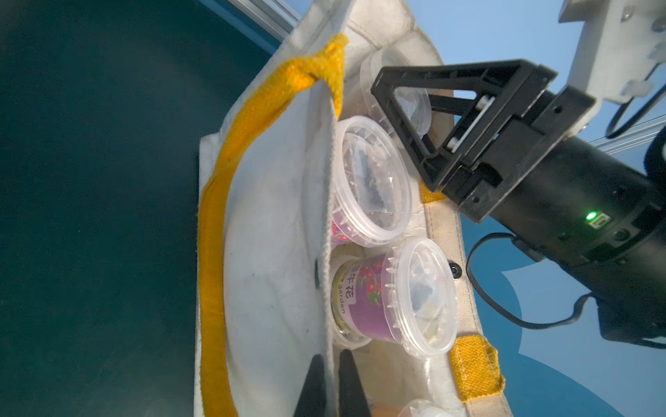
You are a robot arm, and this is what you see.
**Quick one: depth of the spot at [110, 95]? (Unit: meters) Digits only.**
0.235

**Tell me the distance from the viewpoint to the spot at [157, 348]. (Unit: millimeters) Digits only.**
218

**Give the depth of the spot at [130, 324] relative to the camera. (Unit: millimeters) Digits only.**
210

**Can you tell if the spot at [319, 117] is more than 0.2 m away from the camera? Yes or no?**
no

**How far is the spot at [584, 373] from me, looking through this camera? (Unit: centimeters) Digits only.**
58.3

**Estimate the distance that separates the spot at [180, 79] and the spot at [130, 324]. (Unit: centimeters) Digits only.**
25.6

